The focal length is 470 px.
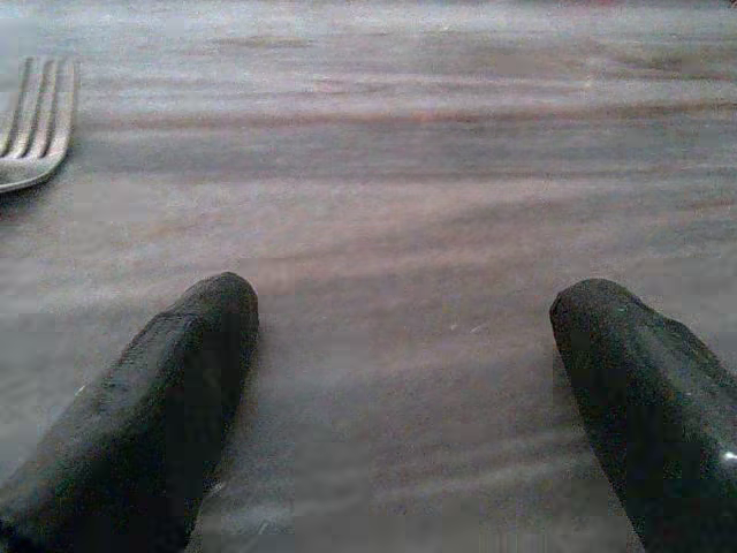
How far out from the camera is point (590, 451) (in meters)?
0.090

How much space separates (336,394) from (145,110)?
130 millimetres

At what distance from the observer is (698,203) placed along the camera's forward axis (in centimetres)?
14.4

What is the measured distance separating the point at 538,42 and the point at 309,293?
18.9 cm

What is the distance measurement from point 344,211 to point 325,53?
0.106 metres

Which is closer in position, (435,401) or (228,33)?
(435,401)

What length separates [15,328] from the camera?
0.334 feet

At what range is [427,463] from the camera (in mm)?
88

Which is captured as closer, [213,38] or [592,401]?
[592,401]

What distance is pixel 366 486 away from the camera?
0.279 ft

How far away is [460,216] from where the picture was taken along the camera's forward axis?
0.135m

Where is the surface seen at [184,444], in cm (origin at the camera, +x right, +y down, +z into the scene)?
(-2.6, 2.5, 6.7)

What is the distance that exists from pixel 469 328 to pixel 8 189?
0.134 m

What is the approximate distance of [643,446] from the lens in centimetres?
6.7

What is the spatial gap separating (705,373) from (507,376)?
4.2cm

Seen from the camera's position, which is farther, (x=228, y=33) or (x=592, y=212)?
(x=228, y=33)

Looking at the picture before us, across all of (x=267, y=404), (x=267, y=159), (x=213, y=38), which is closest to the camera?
(x=267, y=404)

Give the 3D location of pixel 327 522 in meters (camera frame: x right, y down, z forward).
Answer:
(-0.007, 0.045, 0.081)

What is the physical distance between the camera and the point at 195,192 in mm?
137

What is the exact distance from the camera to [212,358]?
7.5 cm

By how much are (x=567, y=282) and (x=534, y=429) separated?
1.70 inches

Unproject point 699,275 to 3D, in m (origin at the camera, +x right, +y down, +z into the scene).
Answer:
(0.090, 0.002, 0.123)

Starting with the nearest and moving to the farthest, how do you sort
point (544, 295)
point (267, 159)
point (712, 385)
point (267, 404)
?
point (712, 385), point (267, 404), point (544, 295), point (267, 159)
